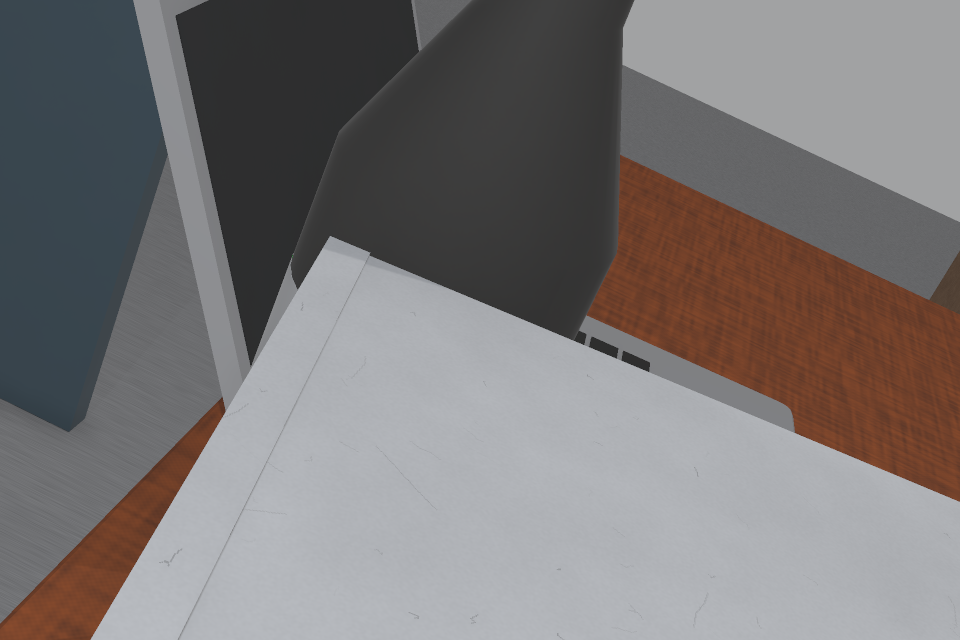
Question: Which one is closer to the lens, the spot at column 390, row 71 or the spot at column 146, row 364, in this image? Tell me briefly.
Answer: The spot at column 390, row 71 is closer.

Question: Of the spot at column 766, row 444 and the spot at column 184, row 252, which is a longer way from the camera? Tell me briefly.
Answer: The spot at column 184, row 252, by depth.

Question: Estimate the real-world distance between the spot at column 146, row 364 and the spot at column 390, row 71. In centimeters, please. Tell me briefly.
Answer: I'd say 135.9 cm.

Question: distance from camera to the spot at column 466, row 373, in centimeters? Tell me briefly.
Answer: Somewhere near 26.6 cm.

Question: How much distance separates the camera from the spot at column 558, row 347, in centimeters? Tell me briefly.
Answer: The spot at column 558, row 347 sits about 29.4 cm away.

